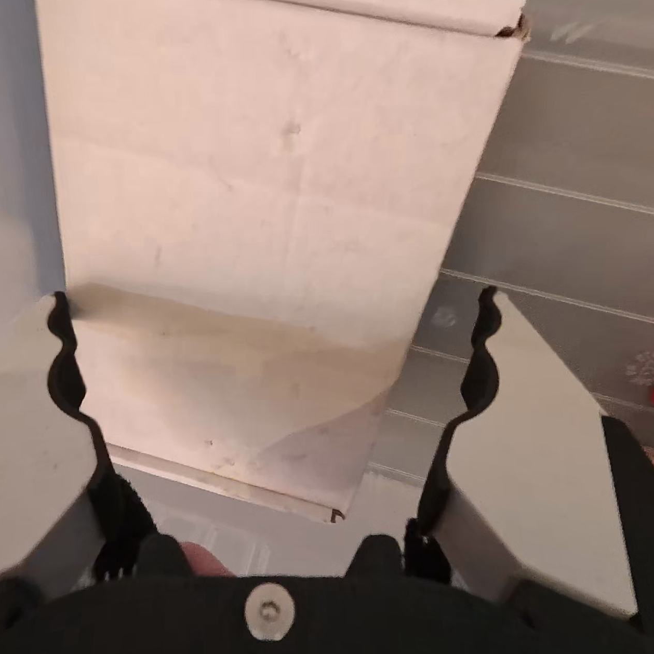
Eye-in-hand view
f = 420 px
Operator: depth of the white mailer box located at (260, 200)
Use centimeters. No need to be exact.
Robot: 10 cm
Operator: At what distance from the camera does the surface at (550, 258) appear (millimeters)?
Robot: 158 mm
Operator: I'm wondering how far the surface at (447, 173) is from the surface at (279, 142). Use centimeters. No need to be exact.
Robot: 4 cm
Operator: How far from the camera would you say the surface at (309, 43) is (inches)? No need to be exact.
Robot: 3 in
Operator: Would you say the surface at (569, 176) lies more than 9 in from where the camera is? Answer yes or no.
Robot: No
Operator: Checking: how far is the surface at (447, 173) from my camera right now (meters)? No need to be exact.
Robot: 0.10 m
